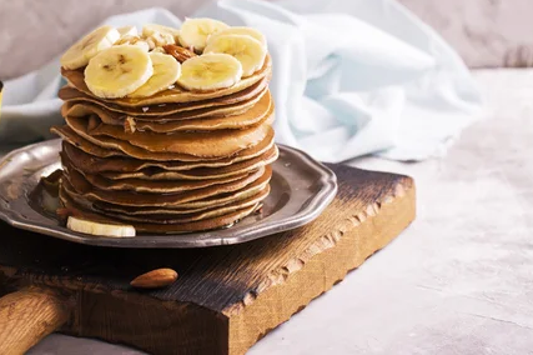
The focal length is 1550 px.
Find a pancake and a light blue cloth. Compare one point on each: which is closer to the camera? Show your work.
Pancake: pixel (166, 145), depth ≈ 74.7 cm
Light blue cloth: pixel (315, 76), depth ≈ 103.8 cm
Compare the depths: 74.7 < 103.8
Answer: pancake
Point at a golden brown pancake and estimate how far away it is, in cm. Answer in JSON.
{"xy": [151, 165], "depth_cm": 75.0}
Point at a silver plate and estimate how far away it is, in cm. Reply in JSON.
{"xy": [273, 218], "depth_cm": 77.5}
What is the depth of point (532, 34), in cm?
123.2
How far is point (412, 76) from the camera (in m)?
1.083
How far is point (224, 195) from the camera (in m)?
0.766
